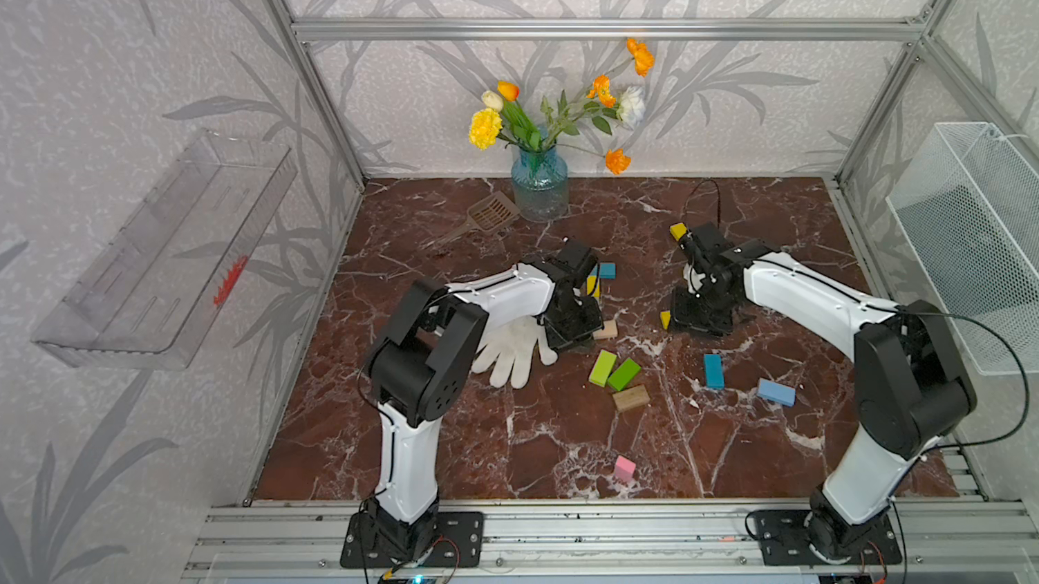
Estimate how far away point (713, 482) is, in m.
0.806
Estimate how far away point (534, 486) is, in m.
0.802
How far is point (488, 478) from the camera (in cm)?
81.1
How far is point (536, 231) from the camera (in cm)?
113.6
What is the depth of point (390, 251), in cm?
110.1
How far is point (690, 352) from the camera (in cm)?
95.0
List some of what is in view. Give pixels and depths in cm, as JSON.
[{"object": "dark wood block", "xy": [635, 397], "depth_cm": 88.2}, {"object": "lime green block", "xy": [605, 361], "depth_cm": 92.5}, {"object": "dark green block", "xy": [623, 377], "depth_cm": 90.7}, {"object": "pink block", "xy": [624, 468], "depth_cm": 76.8}, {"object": "blue glass vase", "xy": [542, 198], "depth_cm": 106.8}]
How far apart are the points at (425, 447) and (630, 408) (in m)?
0.397
